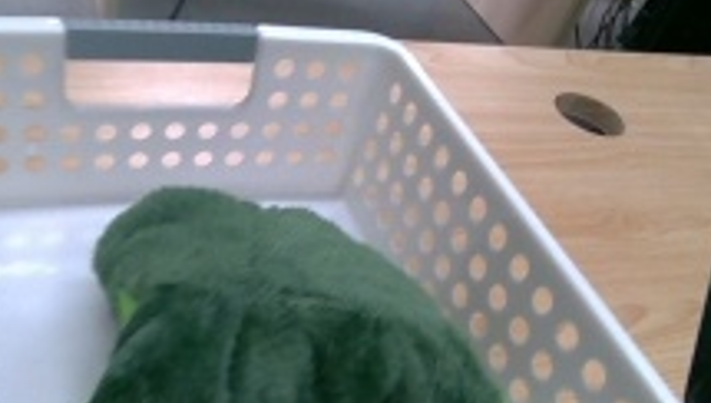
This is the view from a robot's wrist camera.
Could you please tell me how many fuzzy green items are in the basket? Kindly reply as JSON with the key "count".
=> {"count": 1}
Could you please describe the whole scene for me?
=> A white plastic basket with perforated sides and a grey handle rests on a light wooden tabletop. Inside it is a soft, fuzzy dark green item with a small patch of brighter green. There is a hole in the tabletop to the right of the basket, and some dark items are partly visible in the background.
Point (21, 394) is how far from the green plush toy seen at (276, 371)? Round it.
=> Around 10 centimetres.
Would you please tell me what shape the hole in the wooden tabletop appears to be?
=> The hole in the tabletop appears oval from this angle.
